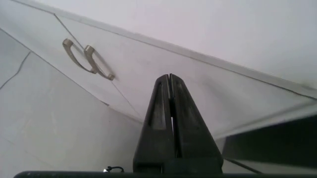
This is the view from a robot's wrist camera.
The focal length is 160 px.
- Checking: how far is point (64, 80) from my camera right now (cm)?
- Maybe 87.6 centimetres.
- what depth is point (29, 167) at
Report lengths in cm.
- It's about 75.9 centimetres away.
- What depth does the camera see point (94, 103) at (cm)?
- I'd estimate 81.6 centimetres.
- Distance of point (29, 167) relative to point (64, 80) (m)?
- Estimated: 0.444 metres.
